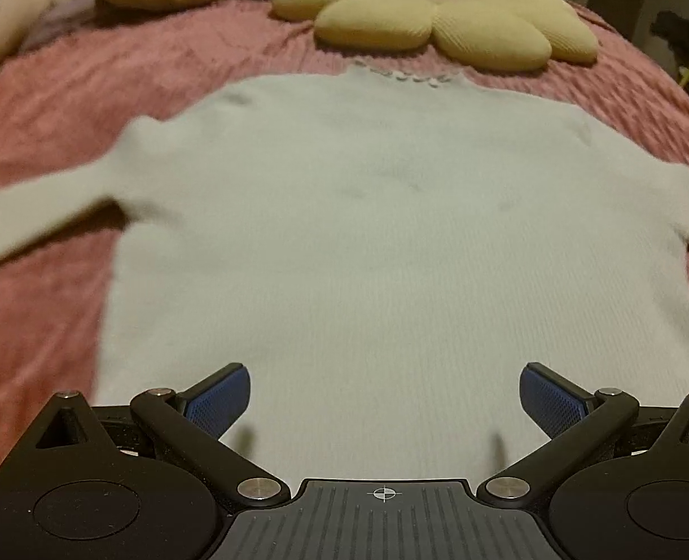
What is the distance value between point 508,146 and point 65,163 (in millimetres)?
410

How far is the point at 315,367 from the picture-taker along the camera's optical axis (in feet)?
0.643

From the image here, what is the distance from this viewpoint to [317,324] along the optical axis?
21.2 cm

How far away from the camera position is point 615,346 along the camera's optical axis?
0.205m

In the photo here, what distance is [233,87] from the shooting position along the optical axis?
376mm

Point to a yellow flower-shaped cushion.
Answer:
[427,4]

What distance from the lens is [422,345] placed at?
20.7cm

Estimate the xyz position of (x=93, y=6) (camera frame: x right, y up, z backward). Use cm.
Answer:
(-52.3, 53.7, -60.6)

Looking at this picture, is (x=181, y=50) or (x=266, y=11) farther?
(x=266, y=11)

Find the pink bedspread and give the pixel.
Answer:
[43, 128]

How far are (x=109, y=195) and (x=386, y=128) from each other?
228mm

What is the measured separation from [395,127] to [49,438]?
0.336m

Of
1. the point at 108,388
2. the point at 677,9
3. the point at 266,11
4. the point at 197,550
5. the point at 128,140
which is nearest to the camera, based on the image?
the point at 197,550

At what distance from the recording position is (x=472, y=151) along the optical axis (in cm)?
32.5

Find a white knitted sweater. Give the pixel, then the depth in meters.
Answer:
[381, 206], 0.276 meters

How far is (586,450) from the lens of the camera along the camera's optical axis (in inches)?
2.66

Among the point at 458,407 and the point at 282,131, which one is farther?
the point at 282,131

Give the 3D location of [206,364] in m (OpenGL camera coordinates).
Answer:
(-0.066, -0.040, -0.191)

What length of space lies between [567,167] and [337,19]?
337 millimetres

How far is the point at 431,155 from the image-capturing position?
12.50 inches
